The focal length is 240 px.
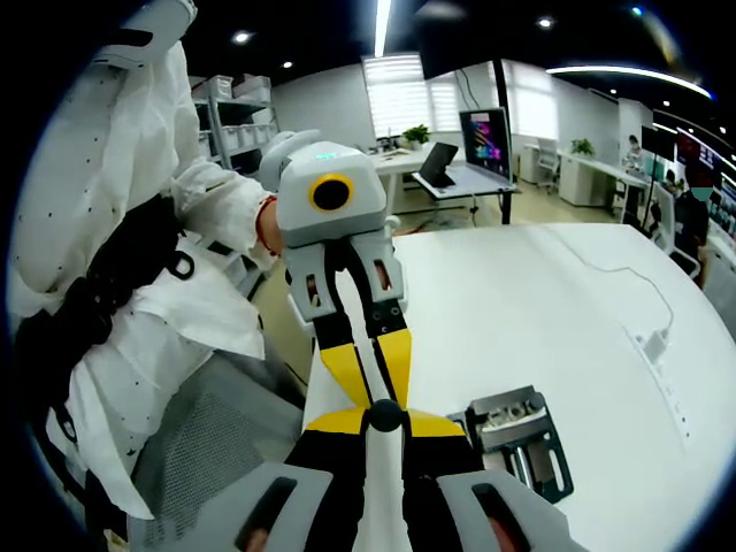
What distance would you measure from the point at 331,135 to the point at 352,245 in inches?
170.24

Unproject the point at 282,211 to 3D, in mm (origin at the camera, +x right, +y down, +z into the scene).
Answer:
(-61, -52, 141)

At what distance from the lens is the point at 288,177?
0.126m

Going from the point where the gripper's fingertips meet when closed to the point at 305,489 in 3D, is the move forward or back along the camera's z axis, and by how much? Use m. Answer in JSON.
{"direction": "back", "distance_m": 0.078}

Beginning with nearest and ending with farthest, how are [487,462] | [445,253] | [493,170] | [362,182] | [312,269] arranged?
[362,182] → [312,269] → [487,462] → [445,253] → [493,170]

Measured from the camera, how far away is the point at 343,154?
13.1cm

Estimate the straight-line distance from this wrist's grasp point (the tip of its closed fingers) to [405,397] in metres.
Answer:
0.013

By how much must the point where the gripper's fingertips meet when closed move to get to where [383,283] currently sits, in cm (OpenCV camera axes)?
(-0.1, -6.8, 3.9)

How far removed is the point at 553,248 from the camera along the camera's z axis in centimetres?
51.0

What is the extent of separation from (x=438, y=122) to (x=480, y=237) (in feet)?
13.056

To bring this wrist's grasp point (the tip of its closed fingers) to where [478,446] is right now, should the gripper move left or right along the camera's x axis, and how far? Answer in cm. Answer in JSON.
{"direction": "right", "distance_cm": 10.3}

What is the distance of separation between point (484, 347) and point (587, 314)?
0.769ft

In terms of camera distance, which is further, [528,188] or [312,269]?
[528,188]

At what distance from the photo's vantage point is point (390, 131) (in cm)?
325.1

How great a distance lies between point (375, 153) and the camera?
2.714 metres

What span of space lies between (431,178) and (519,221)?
2.040 metres

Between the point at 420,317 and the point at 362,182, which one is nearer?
the point at 362,182

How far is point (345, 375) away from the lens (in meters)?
0.130

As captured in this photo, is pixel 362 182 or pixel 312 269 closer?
pixel 362 182

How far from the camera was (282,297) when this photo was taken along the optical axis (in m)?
1.819

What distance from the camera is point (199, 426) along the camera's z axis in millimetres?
183

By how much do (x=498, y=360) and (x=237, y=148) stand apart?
2.222 meters

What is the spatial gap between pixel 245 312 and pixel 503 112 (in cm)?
74.5

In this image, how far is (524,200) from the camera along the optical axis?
2699 millimetres

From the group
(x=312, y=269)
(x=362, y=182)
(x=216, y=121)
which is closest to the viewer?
(x=362, y=182)

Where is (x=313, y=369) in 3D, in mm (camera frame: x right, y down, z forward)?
(-100, 118, 356)

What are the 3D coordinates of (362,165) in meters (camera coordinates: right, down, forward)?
(-0.009, -0.078, 0.135)
